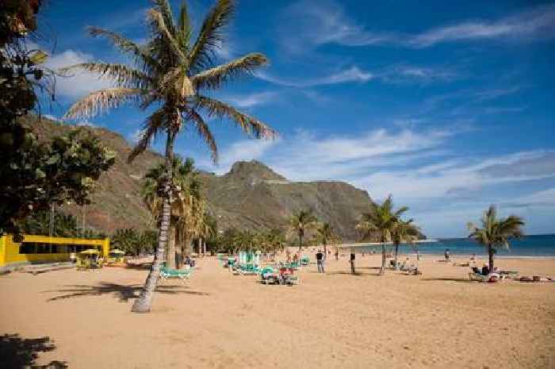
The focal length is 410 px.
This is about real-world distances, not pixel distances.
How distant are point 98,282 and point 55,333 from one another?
11.5 m

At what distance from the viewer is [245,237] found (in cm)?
7050

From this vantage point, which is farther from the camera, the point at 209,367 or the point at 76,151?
the point at 209,367

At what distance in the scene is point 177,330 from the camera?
30.8ft

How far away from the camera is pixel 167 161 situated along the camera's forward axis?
40.6 feet

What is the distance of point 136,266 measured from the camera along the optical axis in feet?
114

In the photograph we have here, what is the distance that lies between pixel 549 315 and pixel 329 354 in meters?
8.90

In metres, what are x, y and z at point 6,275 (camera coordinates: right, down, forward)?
(-15.65, 5.27, 23.92)

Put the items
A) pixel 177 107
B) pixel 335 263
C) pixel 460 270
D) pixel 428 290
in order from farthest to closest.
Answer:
1. pixel 335 263
2. pixel 460 270
3. pixel 428 290
4. pixel 177 107

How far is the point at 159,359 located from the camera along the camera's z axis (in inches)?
286

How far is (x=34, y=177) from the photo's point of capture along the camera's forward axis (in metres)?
4.89

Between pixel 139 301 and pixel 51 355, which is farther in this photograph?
pixel 139 301

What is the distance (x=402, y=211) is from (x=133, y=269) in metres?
20.0

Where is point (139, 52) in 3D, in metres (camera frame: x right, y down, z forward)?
(-3.96, -3.79, 11.92)

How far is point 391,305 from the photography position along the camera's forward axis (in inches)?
565

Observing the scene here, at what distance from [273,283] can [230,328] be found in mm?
11200

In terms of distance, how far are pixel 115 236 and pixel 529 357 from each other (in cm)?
6431

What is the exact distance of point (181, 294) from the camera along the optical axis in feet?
50.0

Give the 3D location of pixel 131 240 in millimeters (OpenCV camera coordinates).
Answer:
(-22313, 8586, 63125)

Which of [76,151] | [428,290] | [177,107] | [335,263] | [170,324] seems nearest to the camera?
[76,151]

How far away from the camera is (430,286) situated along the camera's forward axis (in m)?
21.5

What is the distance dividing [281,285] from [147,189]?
1229 centimetres

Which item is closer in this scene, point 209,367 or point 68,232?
point 209,367
